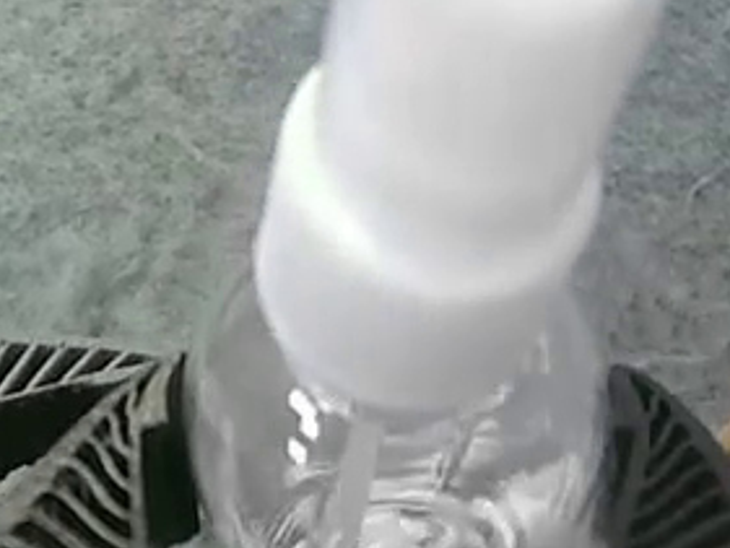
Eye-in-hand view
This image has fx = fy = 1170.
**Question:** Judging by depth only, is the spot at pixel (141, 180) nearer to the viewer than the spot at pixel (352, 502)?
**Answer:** No

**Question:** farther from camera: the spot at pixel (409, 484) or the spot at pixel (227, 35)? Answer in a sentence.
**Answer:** The spot at pixel (227, 35) is farther.

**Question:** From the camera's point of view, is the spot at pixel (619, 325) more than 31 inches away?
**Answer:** No

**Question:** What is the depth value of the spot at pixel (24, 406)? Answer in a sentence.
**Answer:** Its depth is about 7 inches.

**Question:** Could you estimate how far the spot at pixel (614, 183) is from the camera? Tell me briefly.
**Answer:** 14 inches or so.

